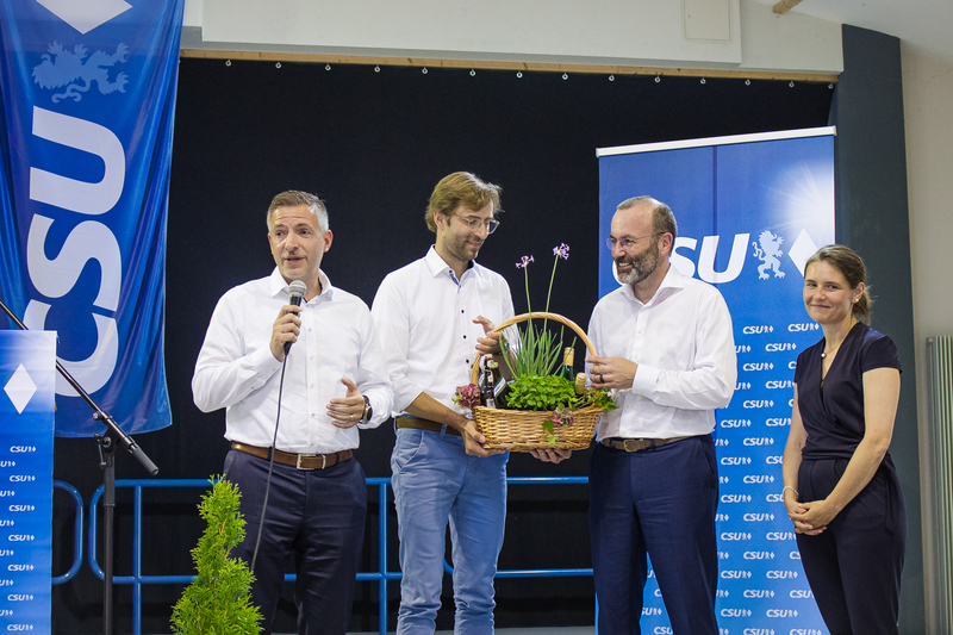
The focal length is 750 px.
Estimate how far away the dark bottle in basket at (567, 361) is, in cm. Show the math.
Opposite edges: (567, 346), (567, 380)
Actual size ≈ 11.4 cm
Size in the image = 380 − 346 = 34 px
Distance = focal length × actual size ÷ size in the image = 750 × 11.4 ÷ 34 = 251.5 cm
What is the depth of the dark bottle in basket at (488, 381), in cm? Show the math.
Opposite edges: (485, 354), (488, 408)
Actual size ≈ 18.4 cm
Size in the image = √((488 − 485)² + (408 − 354)²) = 54 px
Distance = focal length × actual size ÷ size in the image = 750 × 18.4 ÷ 54 = 255.6 cm
